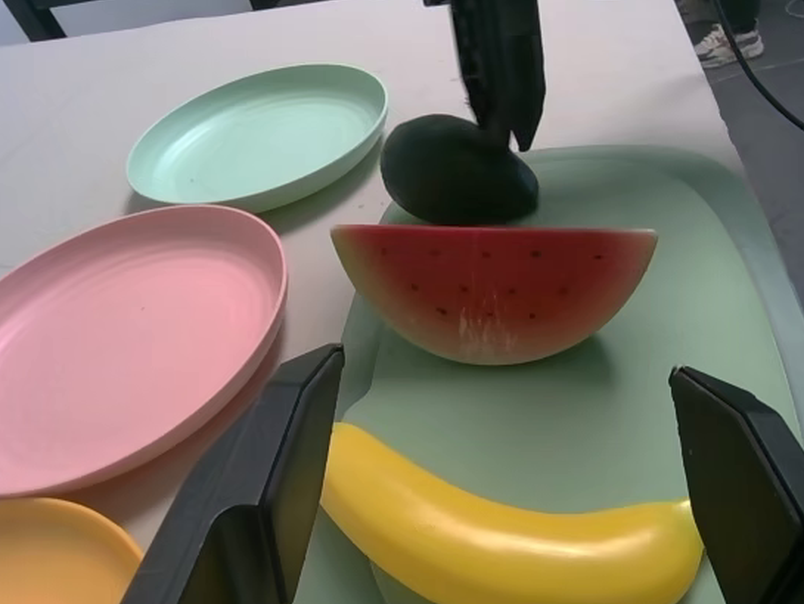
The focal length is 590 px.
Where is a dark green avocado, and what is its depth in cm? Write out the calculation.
Pixel: (455, 169)
Edge pixels: (381, 169), (530, 169)
Apparent size = 530 - 381 = 149 px
True size ≈ 8.3 cm
Distance = focal length · true size / apparent size = 590 · 8.3 / 149 = 32.9 cm
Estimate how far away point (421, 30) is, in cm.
56.0
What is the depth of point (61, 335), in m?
0.33
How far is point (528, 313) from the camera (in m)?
0.25
